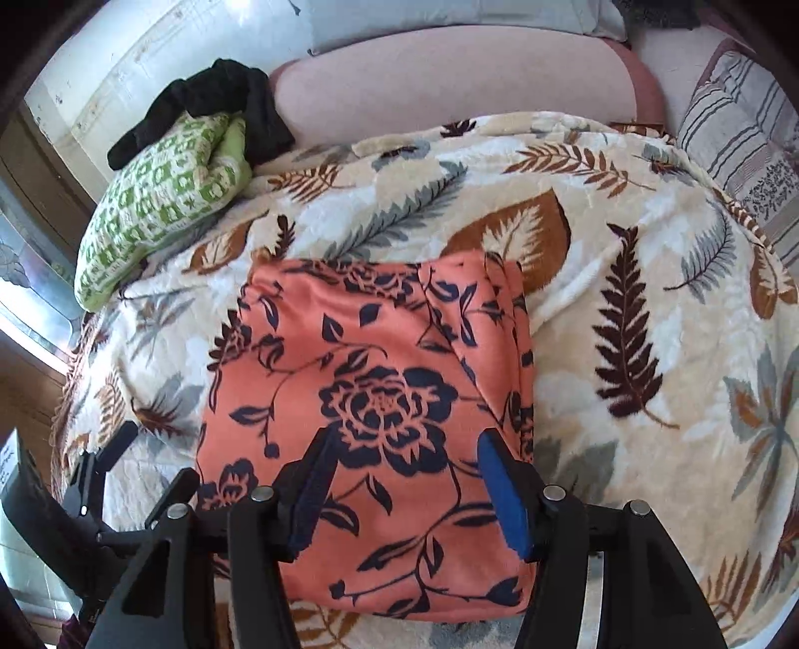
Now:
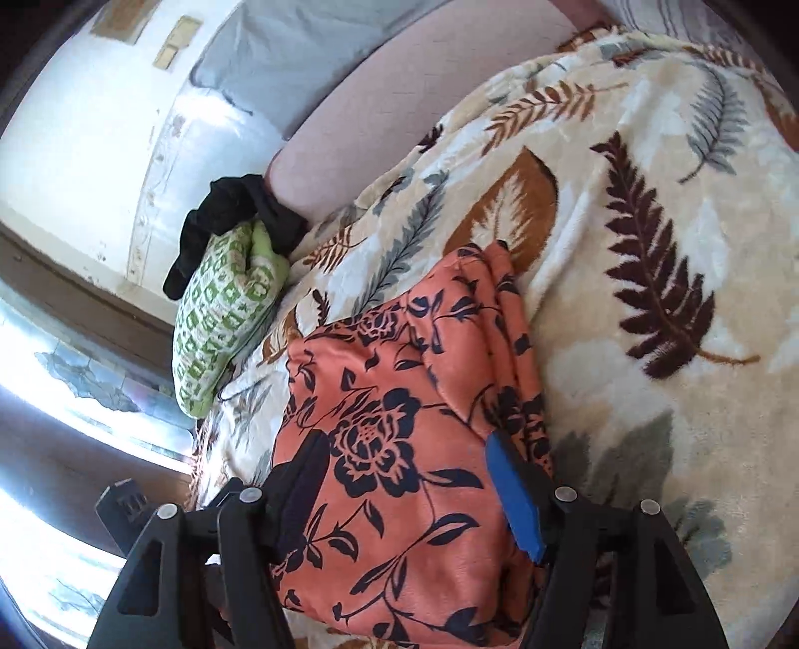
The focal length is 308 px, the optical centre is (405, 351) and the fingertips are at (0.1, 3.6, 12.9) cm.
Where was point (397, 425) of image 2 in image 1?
[427, 406]
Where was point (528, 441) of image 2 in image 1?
[522, 440]
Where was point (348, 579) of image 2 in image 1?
[350, 555]
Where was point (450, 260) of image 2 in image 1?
[476, 257]
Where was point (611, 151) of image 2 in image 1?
[627, 238]
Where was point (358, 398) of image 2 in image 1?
[352, 356]
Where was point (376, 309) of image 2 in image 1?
[369, 265]
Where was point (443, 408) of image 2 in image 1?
[480, 403]
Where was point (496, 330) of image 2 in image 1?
[513, 340]
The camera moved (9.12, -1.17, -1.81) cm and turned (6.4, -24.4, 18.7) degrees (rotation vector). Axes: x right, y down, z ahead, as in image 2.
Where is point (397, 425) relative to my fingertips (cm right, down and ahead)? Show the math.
Same point in image 1: (427, 406)
Lens distortion: small
With the camera's turn undone = (427, 406) rotated by (-6.4, 24.4, -18.7) degrees = (600, 417)
Shift in x = 600 - 397 = 203 px
Pixels from centre = 600 - 405 = 195 px
Depth = (focal length * move right - pixels from centre * move ahead) / shift = (308 * 9.12 - 195 * (-1.81)) / 203 = (2808.96 - (-352.95)) / 203 = 3161.91 / 203 = 15.6 cm
Right of the camera = (x - centre x) * depth / focal length = (397 - 405) * 15.6 / 308 = -0.4 cm
Down from the camera = (y - centre y) * depth / focal length = (425 - 351) * 15.6 / 308 = 3.7 cm
Offset = (right, down, depth) - fingertips = (-0.4, 3.7, 15.6) - (0.1, 3.6, 12.9) = (-0.5, 0.1, 2.7) cm
Between the fingers? no
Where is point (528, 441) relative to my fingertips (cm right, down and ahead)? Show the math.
Same point in image 1: (522, 440)
Lens distortion: small
With the camera's turn undone = (522, 440) rotated by (-6.4, 24.4, -18.7) degrees = (767, 431)
Shift in x = 767 - 528 = 239 px
Pixels from centre = 767 - 405 = 362 px
Depth = (focal length * move right - pixels from centre * move ahead) / shift = (308 * 9.12 - 362 * (-1.81)) / 239 = (2808.96 - (-655.22)) / 239 = 3464.18 / 239 = 14.5 cm
Right of the camera ≈ 6.4 cm
Down from the camera ≈ 4.6 cm
Offset = (right, down, depth) - fingertips = (6.4, 4.6, 14.5) - (0.1, 3.6, 12.9) = (6.3, 1.0, 1.6) cm
Between the fingers? no
